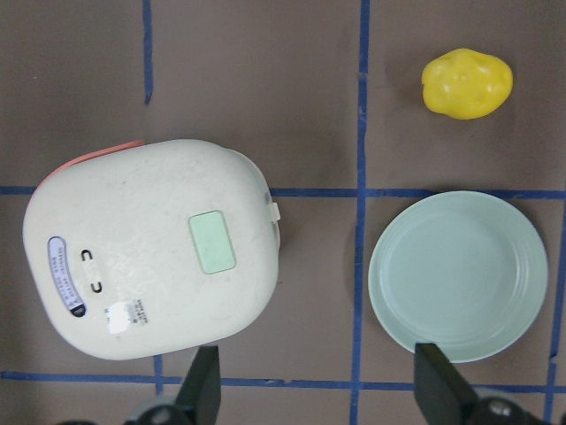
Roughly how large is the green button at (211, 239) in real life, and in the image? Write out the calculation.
True size ≈ 4.4 cm
Edges: (204, 214), (220, 271)
Apparent size = √((220 − 204)² + (271 − 214)²) = 59 px
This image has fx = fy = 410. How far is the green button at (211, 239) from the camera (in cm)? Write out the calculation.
Depth = focal length × true size ÷ apparent size = 410 × 4.4 ÷ 59 = 30.6 cm
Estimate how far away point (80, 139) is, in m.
0.48
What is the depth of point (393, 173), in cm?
47.3
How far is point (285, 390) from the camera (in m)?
0.51
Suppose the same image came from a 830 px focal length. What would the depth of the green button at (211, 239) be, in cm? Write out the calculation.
Depth = focal length × true size ÷ apparent size = 830 × 4.4 ÷ 59 = 61.9 cm
